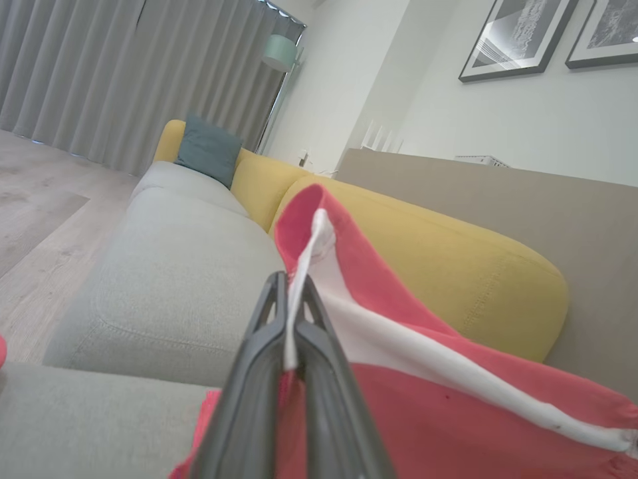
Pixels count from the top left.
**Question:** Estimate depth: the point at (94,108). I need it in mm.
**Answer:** Maybe 2853 mm.

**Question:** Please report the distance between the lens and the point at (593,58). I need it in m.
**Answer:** 1.138 m or so.

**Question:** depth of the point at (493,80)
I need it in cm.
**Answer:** Around 151.1 cm.

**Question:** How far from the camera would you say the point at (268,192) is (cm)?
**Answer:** I'd estimate 174.2 cm.

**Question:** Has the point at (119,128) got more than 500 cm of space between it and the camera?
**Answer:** no

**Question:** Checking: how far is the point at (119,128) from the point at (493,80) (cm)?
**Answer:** I get 309.6 cm.

